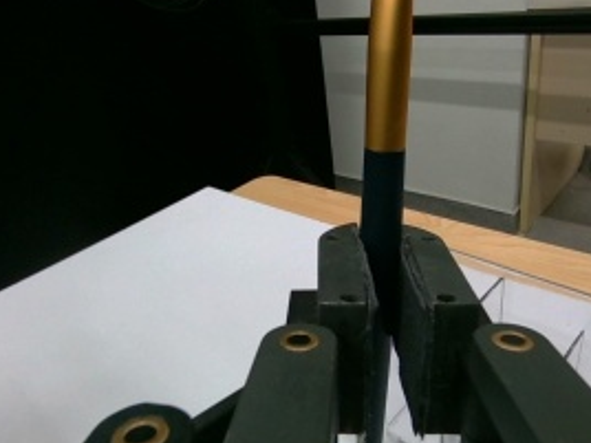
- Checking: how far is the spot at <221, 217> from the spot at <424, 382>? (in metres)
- 0.502 meters
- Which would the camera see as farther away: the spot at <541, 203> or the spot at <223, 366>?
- the spot at <541, 203>
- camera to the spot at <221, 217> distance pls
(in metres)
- 0.567 meters
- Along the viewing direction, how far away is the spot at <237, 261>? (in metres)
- 0.476 meters
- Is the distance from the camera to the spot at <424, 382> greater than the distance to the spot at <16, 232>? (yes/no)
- no
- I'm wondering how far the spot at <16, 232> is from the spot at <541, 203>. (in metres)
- 1.498 meters
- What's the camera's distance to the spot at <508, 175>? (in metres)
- 1.421 meters
